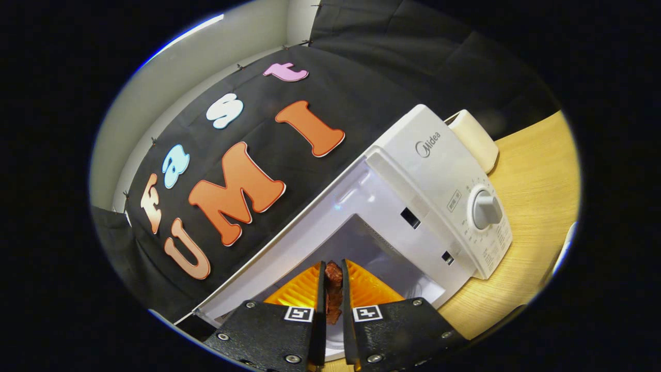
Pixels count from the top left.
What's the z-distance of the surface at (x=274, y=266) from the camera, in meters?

approx. 0.120 meters

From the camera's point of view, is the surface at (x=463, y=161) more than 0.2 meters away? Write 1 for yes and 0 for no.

0

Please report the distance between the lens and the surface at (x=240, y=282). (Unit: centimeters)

approx. 11.6 centimeters

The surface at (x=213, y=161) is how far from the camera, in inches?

approx. 19.9 inches

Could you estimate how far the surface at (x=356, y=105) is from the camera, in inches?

approx. 23.5 inches

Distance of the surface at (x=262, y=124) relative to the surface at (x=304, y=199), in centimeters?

approx. 36.7 centimeters

